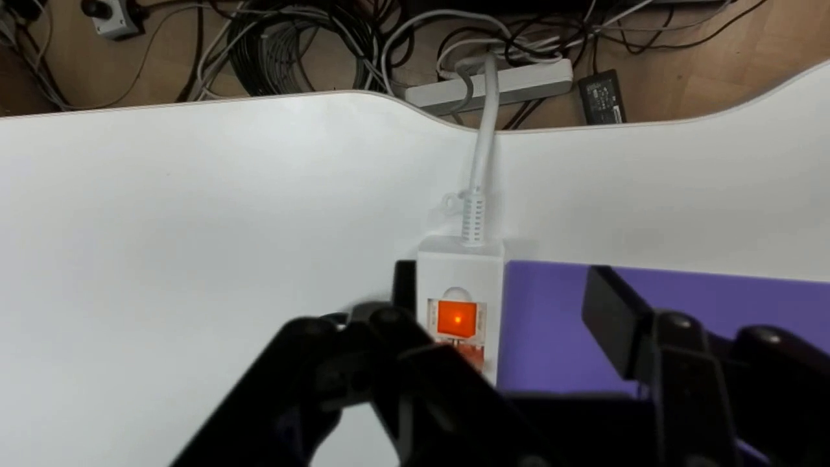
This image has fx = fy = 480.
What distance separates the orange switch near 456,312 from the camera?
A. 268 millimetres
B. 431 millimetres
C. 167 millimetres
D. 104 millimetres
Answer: A. 268 millimetres
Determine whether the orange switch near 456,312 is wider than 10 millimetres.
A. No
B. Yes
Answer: B. Yes
